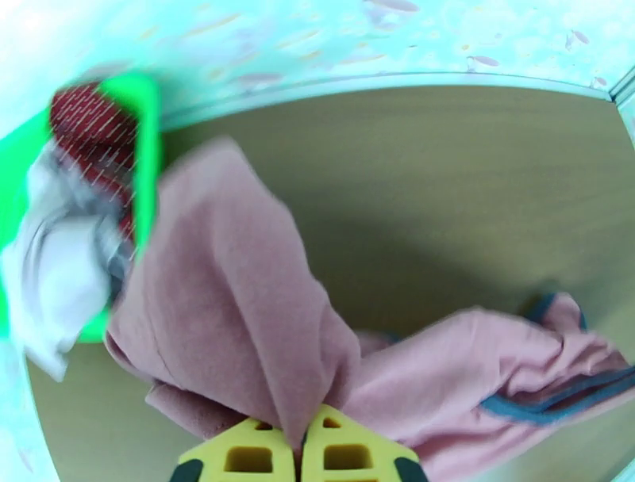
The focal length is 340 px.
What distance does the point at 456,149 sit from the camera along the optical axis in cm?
34.6

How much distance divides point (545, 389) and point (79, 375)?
1.849 ft

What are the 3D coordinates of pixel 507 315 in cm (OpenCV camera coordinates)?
(22.6, 7.3, 31.2)

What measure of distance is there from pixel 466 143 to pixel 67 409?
62.2 cm

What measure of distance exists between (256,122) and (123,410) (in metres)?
0.38

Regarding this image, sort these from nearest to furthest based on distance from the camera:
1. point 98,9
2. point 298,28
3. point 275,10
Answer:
point 98,9, point 275,10, point 298,28

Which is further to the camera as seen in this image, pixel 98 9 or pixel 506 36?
pixel 506 36

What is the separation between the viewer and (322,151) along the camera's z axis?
354 mm

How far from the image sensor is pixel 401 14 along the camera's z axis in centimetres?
27.9

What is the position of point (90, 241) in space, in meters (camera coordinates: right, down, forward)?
(-0.191, -0.008, 0.256)

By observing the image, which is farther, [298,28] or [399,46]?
[399,46]

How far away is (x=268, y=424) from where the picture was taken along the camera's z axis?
0.08 m

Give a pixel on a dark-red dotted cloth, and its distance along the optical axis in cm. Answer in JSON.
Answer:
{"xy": [96, 134], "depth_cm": 28.6}

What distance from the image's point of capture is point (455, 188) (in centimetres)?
33.8

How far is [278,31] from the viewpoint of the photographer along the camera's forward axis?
0.29 meters

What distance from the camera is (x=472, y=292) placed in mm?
319

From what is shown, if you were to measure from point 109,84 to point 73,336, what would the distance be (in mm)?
260

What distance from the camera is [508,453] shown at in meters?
0.26

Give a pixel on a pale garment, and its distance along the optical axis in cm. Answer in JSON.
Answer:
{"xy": [55, 277], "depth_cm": 24.0}
